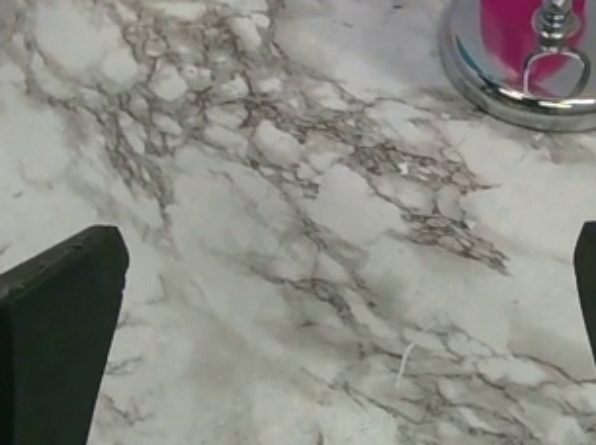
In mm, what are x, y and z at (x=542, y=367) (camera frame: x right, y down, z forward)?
(127, 76, 398)

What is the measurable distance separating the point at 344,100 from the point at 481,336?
0.180m

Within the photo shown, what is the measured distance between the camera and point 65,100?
534mm

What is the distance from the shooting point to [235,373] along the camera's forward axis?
424 mm

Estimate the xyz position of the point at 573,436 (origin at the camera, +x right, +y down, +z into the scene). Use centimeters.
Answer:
(13.7, 10.6, 37.9)

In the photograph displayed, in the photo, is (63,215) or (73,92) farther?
(73,92)

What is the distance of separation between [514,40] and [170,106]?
23.0cm

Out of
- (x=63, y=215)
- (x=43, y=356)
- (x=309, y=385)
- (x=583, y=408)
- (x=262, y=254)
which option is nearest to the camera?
(x=43, y=356)

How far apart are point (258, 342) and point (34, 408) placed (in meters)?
0.316

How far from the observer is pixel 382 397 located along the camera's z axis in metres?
0.405

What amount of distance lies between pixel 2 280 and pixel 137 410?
12.51 inches

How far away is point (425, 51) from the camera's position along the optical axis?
510 millimetres

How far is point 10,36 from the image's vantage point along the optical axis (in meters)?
0.572

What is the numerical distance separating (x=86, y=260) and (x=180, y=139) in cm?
37.6

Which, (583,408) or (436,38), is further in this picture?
(436,38)

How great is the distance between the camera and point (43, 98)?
0.538 m

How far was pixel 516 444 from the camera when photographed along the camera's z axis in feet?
1.255

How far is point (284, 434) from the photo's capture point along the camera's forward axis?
0.404 meters

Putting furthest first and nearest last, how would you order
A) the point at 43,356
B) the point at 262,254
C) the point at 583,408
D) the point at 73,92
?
the point at 73,92 > the point at 262,254 > the point at 583,408 > the point at 43,356

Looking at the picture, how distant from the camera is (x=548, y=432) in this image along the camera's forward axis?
38.2 centimetres

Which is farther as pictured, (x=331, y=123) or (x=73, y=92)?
(x=73, y=92)

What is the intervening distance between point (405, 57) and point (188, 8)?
0.166 meters

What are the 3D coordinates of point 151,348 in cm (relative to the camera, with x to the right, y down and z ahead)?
(-7.8, 6.7, 43.8)
